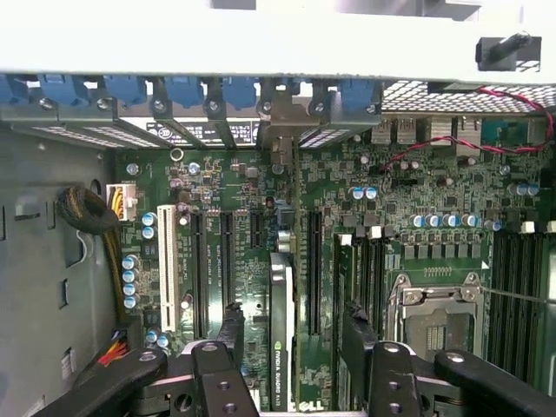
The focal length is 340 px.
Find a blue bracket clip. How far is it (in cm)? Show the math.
Position in the image: (182, 89)
Edges: (167, 92), (203, 92)
Apparent span = 203 - 167 = 36 px
True span ≈ 1.3 cm
Depth = focal length × true span / apparent span = 340 × 1.3 / 36 = 12.3 cm
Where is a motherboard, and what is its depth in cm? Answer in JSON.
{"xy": [243, 201], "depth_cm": 24.2}
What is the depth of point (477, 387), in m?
0.085
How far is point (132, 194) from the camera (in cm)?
22.7
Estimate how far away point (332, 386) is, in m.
0.258
